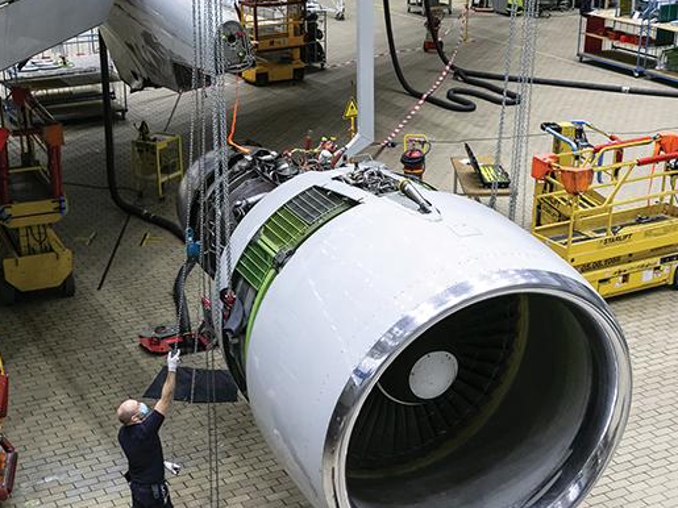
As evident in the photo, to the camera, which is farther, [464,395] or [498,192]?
[498,192]

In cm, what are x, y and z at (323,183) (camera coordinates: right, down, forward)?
(-12, -56, 805)

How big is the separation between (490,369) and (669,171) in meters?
6.61

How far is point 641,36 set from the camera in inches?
928

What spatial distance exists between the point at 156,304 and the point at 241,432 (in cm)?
327

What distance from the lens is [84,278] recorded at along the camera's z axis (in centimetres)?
1369

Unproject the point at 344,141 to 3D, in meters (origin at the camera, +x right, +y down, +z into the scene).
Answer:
(0.10, -2.00, 18.10)

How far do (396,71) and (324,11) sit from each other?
150 inches

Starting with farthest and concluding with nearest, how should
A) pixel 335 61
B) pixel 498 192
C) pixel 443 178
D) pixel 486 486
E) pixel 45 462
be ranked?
pixel 335 61 > pixel 443 178 > pixel 498 192 > pixel 45 462 > pixel 486 486

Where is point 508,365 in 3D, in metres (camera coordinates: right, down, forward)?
(1.34, 0.88, 7.84)

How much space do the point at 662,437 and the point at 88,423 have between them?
5805mm

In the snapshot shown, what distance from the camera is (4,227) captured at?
12.5 meters

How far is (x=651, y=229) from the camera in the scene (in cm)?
1276

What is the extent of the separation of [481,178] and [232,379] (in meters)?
6.81

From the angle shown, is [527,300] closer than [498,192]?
Yes

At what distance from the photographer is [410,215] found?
7.06 meters

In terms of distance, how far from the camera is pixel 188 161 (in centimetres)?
1743

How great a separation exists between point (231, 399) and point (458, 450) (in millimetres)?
2254

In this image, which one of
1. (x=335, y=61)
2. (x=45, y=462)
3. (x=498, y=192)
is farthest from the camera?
(x=335, y=61)

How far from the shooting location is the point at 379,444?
771 cm

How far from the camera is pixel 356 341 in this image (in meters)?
6.25

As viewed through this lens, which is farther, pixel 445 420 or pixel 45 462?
pixel 45 462

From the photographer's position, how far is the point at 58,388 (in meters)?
10.9
